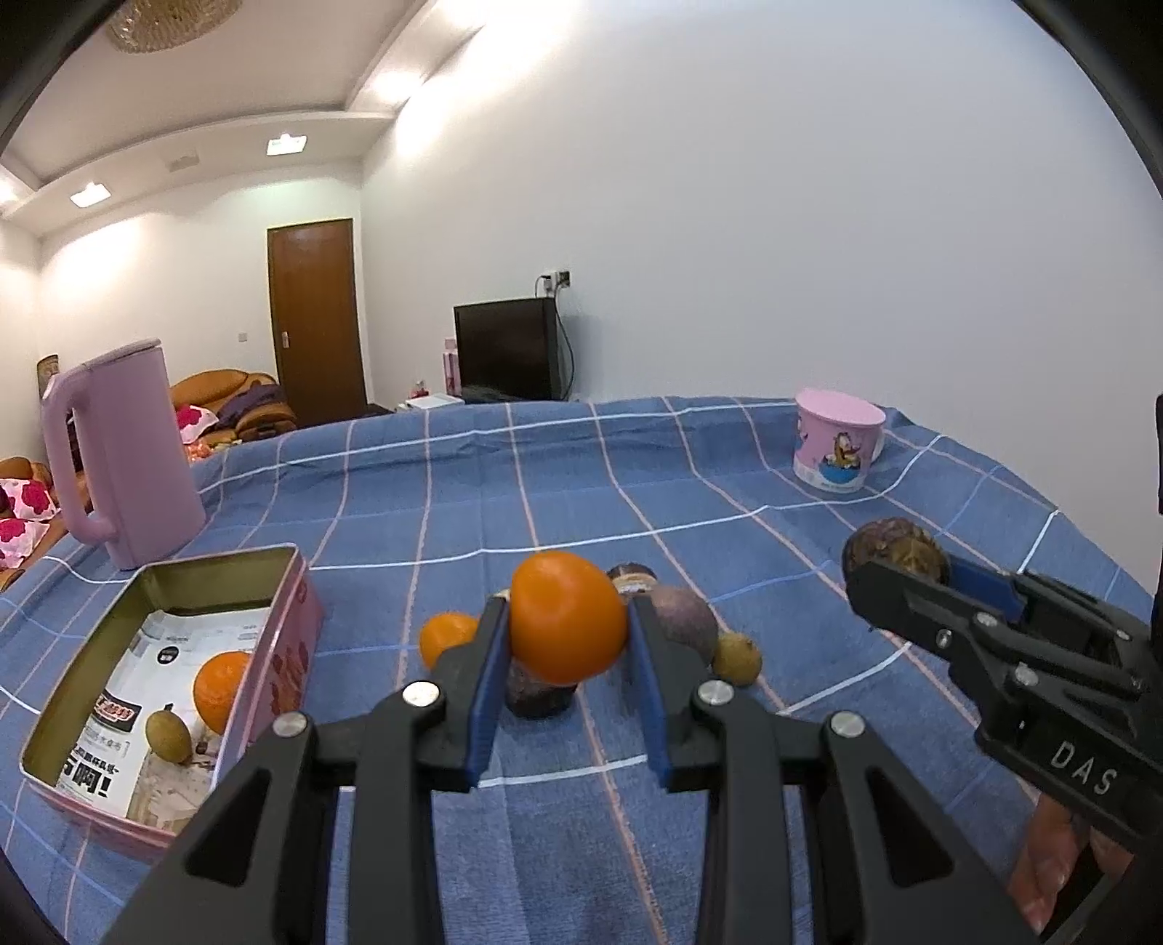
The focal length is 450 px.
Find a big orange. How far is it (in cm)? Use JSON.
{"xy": [567, 611], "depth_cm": 10.8}
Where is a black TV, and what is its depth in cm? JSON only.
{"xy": [506, 342], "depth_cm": 181.2}
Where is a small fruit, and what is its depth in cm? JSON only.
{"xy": [445, 631], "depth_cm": 19.9}
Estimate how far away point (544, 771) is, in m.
0.157
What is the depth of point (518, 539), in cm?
33.4
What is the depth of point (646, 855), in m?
0.119
